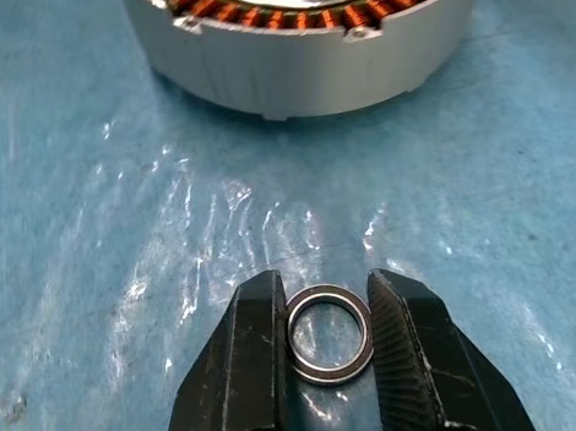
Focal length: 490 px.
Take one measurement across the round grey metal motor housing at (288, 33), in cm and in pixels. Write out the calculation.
Actual size ≈ 7.7 cm
Opposite edges: (136, 33), (463, 33)
Size in pixels = 463 - 136 = 327 px
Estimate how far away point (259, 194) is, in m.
0.116
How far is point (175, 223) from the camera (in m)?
0.113
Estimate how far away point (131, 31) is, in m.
0.140
